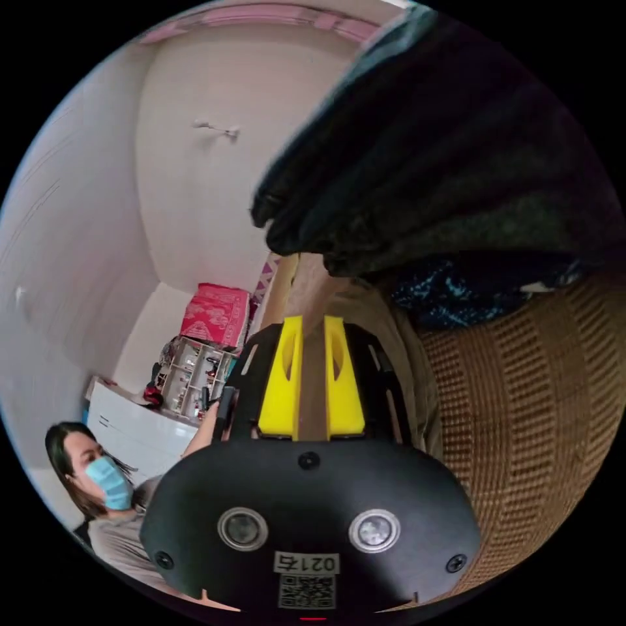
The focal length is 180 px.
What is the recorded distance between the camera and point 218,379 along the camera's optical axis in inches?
96.27

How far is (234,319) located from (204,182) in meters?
1.745

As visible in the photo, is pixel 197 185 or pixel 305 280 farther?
pixel 197 185

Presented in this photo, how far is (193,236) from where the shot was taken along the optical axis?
1.822m

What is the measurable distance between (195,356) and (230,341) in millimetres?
694

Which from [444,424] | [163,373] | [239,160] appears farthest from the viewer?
[163,373]

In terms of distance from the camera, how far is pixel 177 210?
1.502 meters

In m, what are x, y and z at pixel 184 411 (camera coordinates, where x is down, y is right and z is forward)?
(1.288, -1.858, 2.080)

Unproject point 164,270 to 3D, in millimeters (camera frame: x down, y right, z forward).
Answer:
(-802, -2424, 2351)

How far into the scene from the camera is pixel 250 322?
2666mm

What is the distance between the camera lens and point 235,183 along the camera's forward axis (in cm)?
129.8

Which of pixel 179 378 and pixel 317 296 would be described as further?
pixel 179 378

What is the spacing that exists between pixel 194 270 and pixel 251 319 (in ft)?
3.705

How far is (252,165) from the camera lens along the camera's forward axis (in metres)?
1.162

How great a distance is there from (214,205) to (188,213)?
37.4 centimetres

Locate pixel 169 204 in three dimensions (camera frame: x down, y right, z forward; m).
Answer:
(-1.273, -1.611, 1.427)

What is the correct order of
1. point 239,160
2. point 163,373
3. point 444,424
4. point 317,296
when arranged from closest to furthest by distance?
point 444,424, point 317,296, point 239,160, point 163,373

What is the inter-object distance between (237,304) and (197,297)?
0.643 meters

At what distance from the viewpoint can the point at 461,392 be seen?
0.129 metres

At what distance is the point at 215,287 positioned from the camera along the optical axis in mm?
2552

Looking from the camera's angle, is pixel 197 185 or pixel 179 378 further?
pixel 179 378

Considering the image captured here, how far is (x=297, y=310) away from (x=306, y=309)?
0.310 ft

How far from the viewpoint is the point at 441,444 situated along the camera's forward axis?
0.409ft
